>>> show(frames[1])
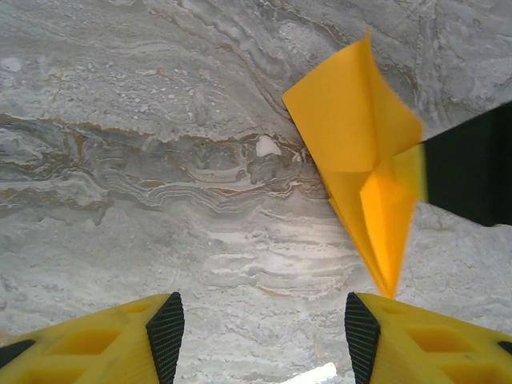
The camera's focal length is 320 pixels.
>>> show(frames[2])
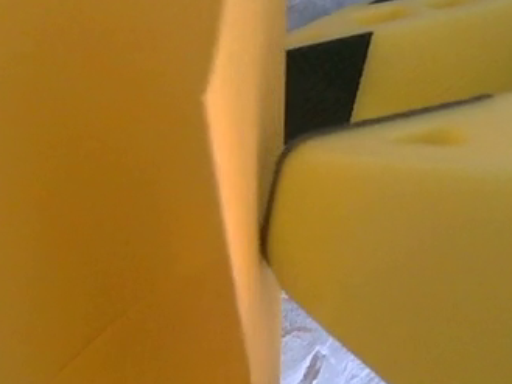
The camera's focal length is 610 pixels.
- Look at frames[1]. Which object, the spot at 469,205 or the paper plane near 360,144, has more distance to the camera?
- the paper plane near 360,144
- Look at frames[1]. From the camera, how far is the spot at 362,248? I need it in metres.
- about 0.247 m
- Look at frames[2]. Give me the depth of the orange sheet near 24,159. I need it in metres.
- about 0.076 m
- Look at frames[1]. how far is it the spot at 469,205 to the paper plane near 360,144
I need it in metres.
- about 0.098 m
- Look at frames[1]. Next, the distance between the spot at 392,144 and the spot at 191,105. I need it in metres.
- about 0.151 m
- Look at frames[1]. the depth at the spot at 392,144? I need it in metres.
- about 0.224 m
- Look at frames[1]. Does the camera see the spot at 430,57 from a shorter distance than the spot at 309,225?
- nope
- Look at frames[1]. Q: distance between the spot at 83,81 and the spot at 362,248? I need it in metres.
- about 0.238 m
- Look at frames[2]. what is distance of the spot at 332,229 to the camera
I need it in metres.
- about 0.059 m
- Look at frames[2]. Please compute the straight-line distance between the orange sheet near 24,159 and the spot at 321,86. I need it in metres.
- about 0.044 m
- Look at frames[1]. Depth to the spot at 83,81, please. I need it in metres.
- about 0.213 m
